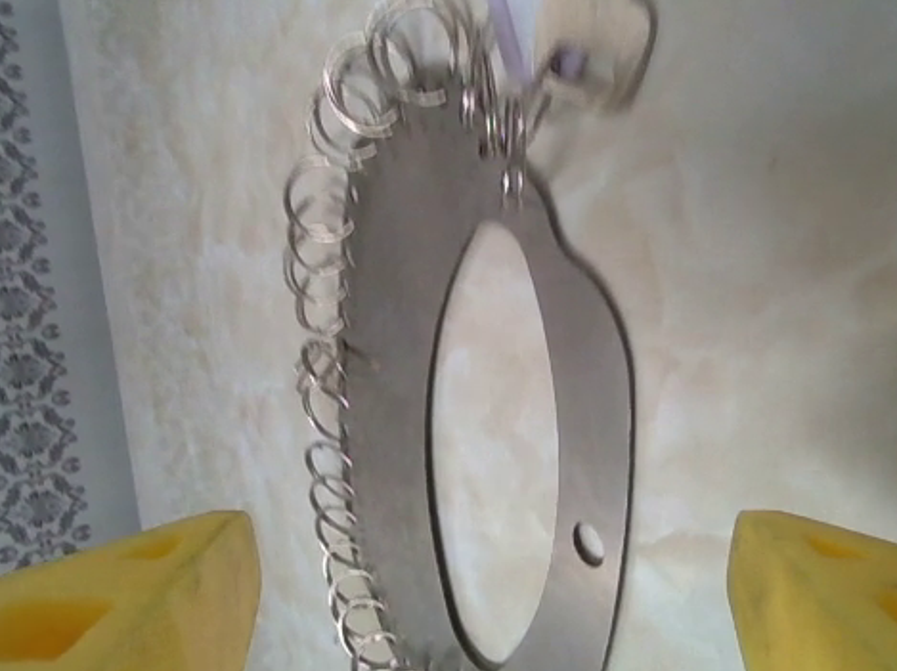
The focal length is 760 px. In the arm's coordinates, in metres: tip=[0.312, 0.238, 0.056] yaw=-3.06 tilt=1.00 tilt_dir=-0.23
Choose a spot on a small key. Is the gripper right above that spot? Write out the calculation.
Small key: pixel (597, 18)
Where the gripper would land: (738, 454)
Gap right in the picture ≈ -0.033 m
Gap up in the picture ≈ 0.070 m
Picture right, in the arm's axes = (cos(yaw), sin(yaw)) = (cos(-3.06), sin(-3.06)) = (-0.997, -0.082)
Picture up, in the arm's axes = (-sin(yaw), cos(yaw)) = (0.082, -0.997)
Move = gap right × picture right + gap up × picture up = -0.033 × (-0.997, -0.082) + 0.070 × (0.082, -0.997) = (0.039, -0.067) m
New position = tip + move = (0.312, 0.238) + (0.039, -0.067) = (0.351, 0.171) m
Distance to move = √(0.039² + (-0.067)²) = 0.078 m
Lined up (within 0.02 m)? 0.078 ≥ 0.02, so no
